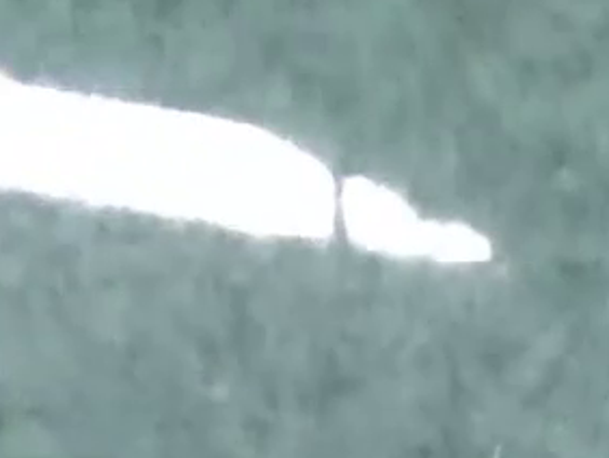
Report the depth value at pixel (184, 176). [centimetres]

12.2 centimetres, roughly.

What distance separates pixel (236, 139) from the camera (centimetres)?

I'd say 12.2 centimetres.

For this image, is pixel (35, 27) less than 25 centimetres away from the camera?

Yes.

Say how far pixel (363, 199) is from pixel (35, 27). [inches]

They're about 1.8 inches apart.

